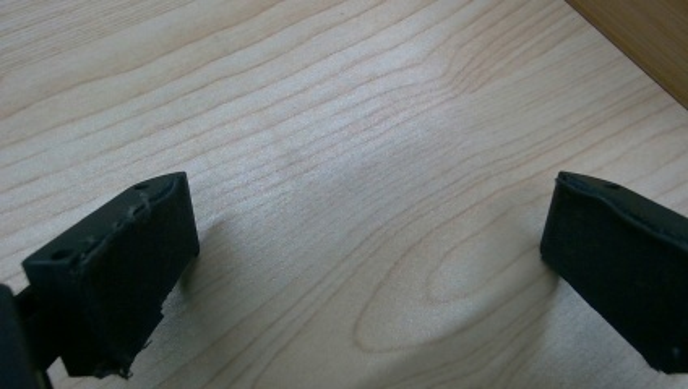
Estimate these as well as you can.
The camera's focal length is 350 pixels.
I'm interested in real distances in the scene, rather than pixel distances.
I'm wondering how far the spot at 197,183 is from the spot at 580,276. approximately 9.7 cm
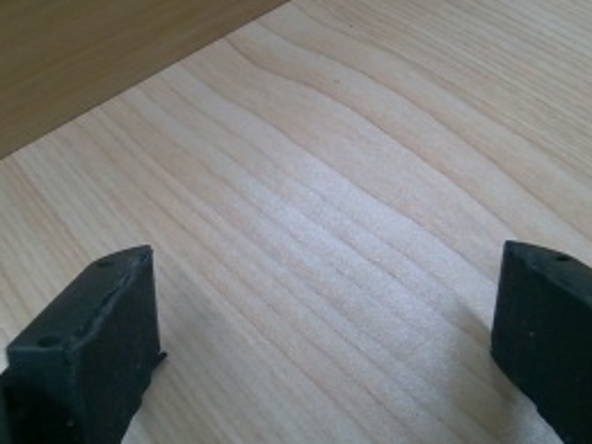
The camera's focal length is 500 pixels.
I'm wondering how far the spot at 337,262 is from the spot at 526,328. approximately 4.4 cm
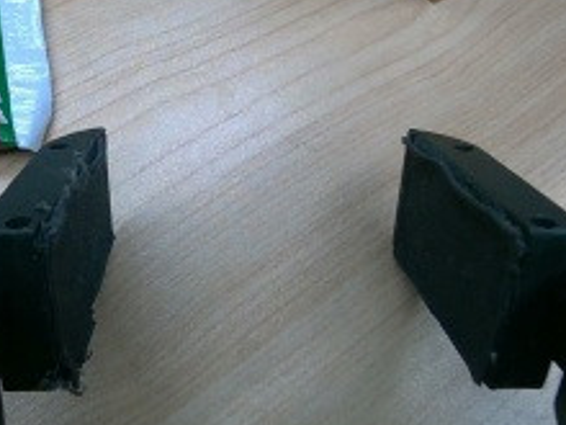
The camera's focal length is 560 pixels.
I'm wondering how far the spot at 410,145 is from the spot at 63,212. approximately 5.5 cm
